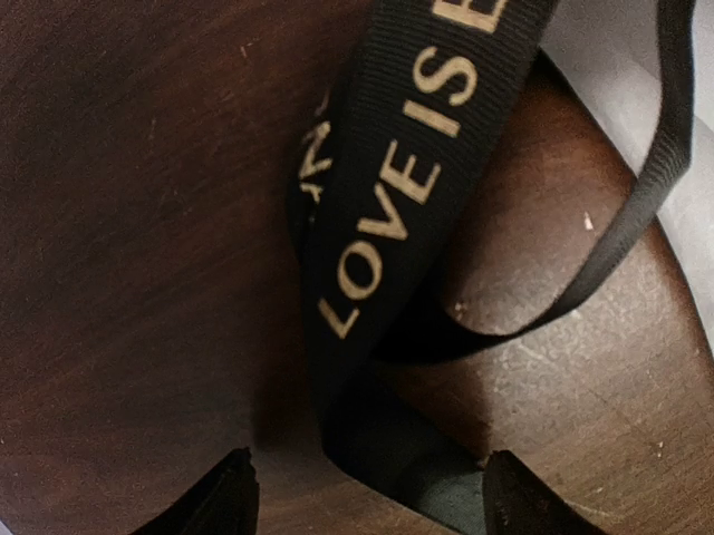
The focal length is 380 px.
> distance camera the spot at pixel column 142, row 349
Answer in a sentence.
The distance from the camera to the spot at pixel column 142, row 349 comes out to 0.094 meters.
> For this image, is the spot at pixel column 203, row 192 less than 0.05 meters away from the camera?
no
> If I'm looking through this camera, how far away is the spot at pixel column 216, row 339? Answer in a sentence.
The spot at pixel column 216, row 339 lies at roughly 0.092 meters from the camera.
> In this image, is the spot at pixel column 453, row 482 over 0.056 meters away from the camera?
yes
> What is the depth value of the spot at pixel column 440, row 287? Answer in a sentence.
From the viewpoint of this photo, the spot at pixel column 440, row 287 is 0.087 meters away.
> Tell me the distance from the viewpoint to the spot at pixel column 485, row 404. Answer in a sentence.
The depth of the spot at pixel column 485, row 404 is 0.095 meters.
